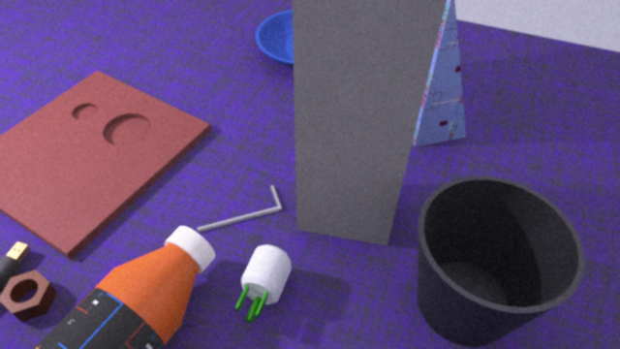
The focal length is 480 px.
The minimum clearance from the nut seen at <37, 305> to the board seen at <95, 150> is 2 cm.
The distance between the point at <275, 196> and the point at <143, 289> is 13 cm.
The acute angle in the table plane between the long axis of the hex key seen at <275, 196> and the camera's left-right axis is 19°.
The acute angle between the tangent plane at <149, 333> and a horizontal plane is 63°.
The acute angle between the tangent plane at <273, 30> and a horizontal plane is 48°.
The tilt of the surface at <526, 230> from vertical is 10°.
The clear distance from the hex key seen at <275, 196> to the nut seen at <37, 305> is 10 cm.
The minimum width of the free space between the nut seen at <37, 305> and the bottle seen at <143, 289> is 4 cm.
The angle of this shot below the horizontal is 49°.
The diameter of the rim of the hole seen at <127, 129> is 4 cm.
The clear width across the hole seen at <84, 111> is 2 cm.
